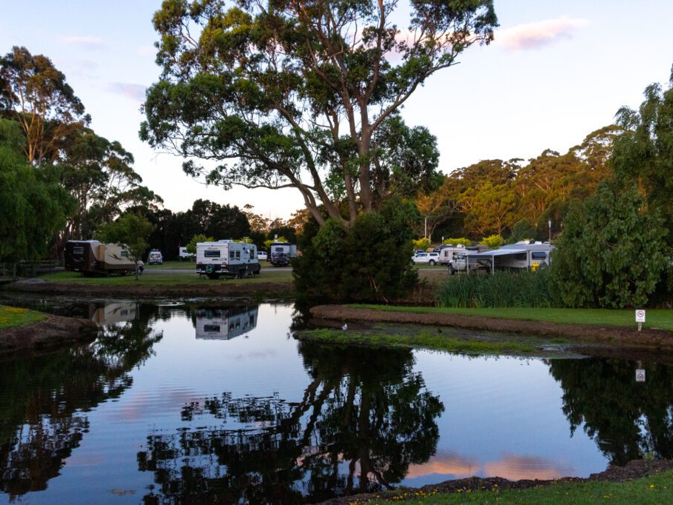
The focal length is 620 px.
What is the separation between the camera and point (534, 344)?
58.7 feet

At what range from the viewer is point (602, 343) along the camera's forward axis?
58.7ft

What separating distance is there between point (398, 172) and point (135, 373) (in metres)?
18.6

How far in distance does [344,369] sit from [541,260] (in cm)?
2745

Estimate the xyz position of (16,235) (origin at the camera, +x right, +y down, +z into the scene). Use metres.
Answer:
(-17.67, -0.92, 34.15)

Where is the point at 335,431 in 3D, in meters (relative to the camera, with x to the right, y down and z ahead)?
(-0.01, 2.92, 10.06)

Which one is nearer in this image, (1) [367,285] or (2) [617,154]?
(2) [617,154]

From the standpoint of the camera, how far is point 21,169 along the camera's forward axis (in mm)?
36901

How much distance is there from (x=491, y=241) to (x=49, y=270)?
45920mm

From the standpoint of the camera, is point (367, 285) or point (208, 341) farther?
point (367, 285)

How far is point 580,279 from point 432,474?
55.4 feet

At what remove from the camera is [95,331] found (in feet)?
70.9

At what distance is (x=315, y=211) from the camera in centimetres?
3275

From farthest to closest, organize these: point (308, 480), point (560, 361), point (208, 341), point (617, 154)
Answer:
point (617, 154), point (208, 341), point (560, 361), point (308, 480)

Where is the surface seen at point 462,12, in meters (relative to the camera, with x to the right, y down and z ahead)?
(6.06, -11.56, 29.67)

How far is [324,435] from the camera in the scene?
32.2 ft

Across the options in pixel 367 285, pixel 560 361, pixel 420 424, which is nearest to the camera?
pixel 420 424

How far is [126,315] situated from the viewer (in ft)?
90.5

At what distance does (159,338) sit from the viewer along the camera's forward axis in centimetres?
2053

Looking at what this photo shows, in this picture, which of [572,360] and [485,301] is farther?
[485,301]

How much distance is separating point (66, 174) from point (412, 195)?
43367mm

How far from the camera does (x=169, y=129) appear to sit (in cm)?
3112

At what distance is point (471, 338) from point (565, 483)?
39.9ft
